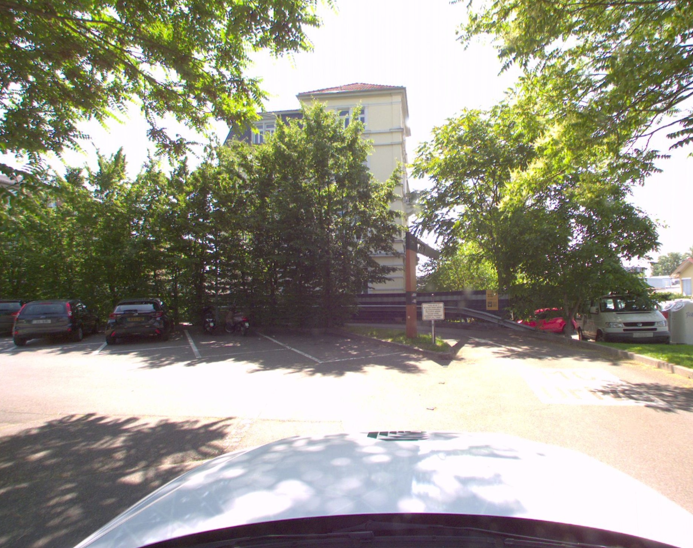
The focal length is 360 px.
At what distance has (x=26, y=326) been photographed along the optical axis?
13144 millimetres

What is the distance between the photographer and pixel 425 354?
352 inches

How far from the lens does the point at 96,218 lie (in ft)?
57.1

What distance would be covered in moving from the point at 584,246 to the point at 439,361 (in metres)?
6.17

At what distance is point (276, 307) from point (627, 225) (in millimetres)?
13422

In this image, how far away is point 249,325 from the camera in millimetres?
13828

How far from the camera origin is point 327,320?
1484 cm

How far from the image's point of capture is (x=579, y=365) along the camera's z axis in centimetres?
694

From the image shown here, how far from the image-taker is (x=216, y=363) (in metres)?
9.06

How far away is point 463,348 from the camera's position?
9.76 m

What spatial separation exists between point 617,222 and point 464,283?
8.81 meters

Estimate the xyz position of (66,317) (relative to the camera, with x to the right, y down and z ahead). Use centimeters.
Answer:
(-929, 149, 1353)

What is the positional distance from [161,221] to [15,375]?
766 cm

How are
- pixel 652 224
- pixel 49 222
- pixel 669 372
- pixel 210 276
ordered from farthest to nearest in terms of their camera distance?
pixel 210 276 > pixel 652 224 > pixel 669 372 > pixel 49 222

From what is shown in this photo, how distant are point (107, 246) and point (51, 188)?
1307 centimetres

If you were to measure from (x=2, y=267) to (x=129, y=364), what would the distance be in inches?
666

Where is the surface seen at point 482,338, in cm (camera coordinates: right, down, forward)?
(462, 213, 1160)

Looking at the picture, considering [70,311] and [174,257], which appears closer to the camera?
[70,311]

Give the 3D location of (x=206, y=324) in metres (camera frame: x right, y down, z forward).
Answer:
(-5.22, 1.93, 14.69)

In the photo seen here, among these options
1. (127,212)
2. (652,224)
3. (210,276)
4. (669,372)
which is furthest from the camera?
(210,276)

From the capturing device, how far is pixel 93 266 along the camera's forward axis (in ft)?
57.7

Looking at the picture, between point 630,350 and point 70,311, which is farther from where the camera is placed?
point 70,311

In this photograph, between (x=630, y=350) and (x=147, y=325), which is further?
(x=147, y=325)
